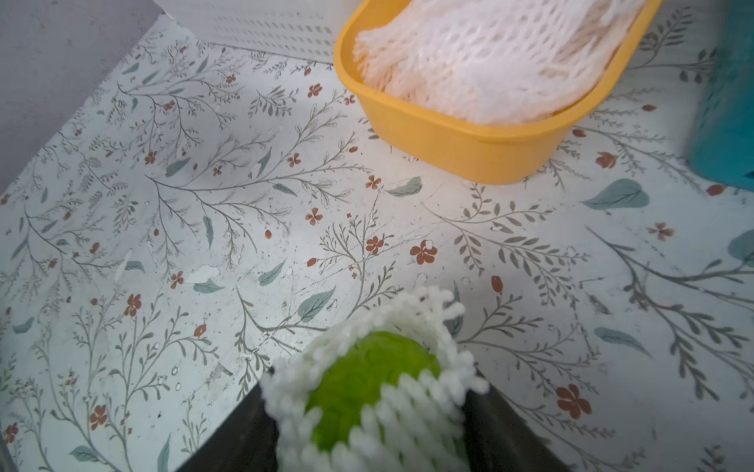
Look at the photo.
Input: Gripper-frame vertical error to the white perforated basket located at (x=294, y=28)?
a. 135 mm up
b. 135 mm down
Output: a
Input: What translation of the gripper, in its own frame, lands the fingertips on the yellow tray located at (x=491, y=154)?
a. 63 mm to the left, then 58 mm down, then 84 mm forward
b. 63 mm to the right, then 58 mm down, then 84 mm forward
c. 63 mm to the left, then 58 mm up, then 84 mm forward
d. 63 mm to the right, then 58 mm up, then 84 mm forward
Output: d
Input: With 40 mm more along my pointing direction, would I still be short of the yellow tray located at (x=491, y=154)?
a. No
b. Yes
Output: b
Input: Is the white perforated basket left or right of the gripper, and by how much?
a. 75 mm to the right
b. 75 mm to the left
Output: b
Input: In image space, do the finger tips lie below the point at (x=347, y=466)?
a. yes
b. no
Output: b
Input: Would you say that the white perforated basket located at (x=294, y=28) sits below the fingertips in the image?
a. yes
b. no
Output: b
